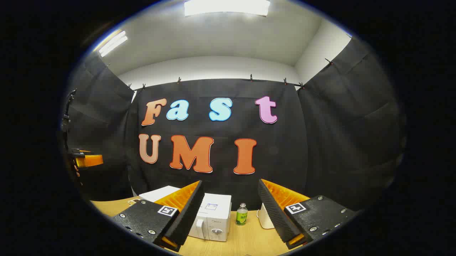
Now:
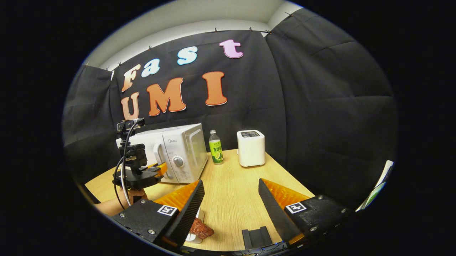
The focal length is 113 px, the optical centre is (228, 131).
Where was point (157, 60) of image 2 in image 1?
[186, 103]
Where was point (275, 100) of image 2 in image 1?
[299, 170]
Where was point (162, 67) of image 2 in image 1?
[192, 115]
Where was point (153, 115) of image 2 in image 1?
[175, 167]
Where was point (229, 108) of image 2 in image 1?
[255, 178]
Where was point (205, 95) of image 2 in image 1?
[234, 162]
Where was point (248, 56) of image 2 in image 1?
[281, 121]
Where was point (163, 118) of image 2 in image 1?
[184, 173]
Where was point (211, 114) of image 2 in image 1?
[237, 181]
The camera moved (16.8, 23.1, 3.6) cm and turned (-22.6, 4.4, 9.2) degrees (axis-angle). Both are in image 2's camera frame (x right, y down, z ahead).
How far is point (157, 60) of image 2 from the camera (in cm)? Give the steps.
Match in image 1: (186, 103)
Lens distortion: too large to triangulate
Depth ≈ 70.6 cm
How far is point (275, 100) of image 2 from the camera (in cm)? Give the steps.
Match in image 1: (299, 170)
Lens distortion: too large to triangulate
Depth ≈ 81.1 cm
